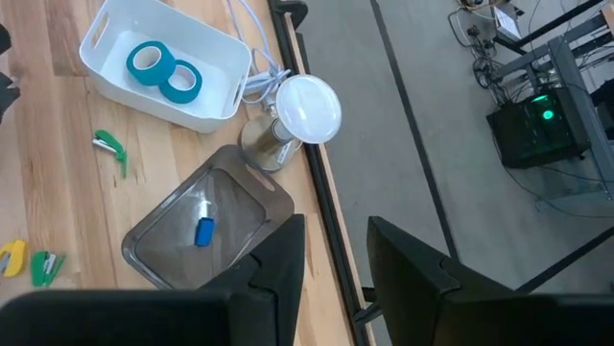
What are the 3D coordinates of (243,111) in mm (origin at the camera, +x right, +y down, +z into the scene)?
(-113, -108, 541)

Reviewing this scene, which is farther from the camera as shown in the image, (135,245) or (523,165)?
(523,165)

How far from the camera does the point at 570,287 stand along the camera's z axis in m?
2.59

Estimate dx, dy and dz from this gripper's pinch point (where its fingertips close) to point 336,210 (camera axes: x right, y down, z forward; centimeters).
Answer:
(4.0, 4.8, 45.7)

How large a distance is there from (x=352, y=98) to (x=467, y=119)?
118.1 centimetres

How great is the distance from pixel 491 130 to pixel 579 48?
97.6cm

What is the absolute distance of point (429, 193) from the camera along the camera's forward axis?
2.07 meters

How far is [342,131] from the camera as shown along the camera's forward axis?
184.5 centimetres

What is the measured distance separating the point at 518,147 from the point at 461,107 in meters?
0.58

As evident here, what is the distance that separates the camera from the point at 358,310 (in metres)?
0.54

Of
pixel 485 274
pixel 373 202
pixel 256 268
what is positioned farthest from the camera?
pixel 485 274

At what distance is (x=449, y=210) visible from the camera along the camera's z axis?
2.12 m

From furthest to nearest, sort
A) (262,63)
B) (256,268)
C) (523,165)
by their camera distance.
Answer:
(523,165)
(262,63)
(256,268)

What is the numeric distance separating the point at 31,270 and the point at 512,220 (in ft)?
9.47

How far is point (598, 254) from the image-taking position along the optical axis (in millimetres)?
2966

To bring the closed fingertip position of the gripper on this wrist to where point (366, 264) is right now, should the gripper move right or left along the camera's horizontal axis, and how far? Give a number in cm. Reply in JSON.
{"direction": "right", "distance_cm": 29.9}

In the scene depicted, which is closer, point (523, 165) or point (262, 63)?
point (262, 63)

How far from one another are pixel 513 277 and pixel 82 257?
268.3 cm

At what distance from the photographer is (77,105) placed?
42.1cm

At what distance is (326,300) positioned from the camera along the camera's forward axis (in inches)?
20.78

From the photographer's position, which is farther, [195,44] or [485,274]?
[485,274]

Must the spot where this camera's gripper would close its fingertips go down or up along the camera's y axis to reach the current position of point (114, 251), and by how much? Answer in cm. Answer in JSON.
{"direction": "down", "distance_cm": 8.1}

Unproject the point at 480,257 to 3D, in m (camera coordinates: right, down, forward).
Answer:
(1.194, 0.573, 2.148)

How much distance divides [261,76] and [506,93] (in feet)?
10.32

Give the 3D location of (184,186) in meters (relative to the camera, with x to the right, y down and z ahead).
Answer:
(-0.182, 0.018, 0.458)

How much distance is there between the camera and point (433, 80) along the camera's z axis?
2456 mm

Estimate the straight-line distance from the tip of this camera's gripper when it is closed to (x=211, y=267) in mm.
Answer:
391
